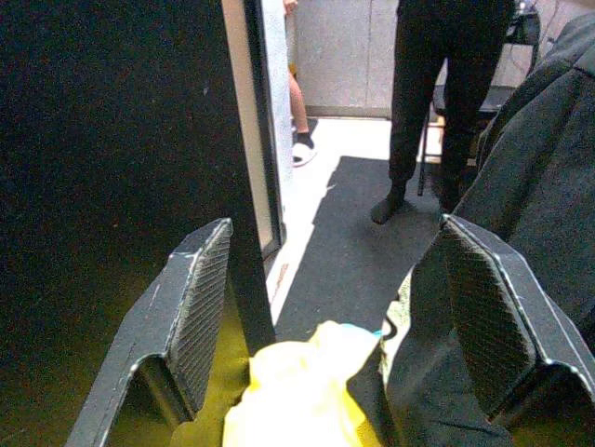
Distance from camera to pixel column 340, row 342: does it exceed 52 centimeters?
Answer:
Nope
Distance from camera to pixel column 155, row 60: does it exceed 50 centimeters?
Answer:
Nope
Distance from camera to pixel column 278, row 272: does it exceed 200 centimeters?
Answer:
Nope
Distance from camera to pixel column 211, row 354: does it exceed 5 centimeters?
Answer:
Yep
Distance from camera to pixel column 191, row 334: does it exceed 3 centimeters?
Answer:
Yep
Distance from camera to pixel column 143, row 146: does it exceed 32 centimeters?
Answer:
Nope
